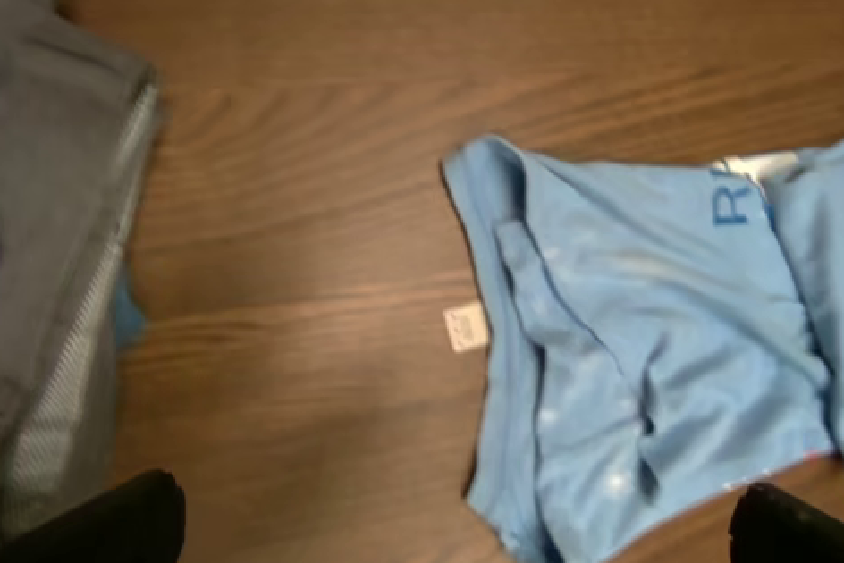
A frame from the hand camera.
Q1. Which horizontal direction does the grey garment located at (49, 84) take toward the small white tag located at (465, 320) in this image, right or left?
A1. right

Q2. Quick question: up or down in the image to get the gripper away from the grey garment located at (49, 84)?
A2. down

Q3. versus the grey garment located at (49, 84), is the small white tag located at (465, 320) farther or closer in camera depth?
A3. farther

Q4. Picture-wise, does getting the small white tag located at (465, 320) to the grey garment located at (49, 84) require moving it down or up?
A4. up

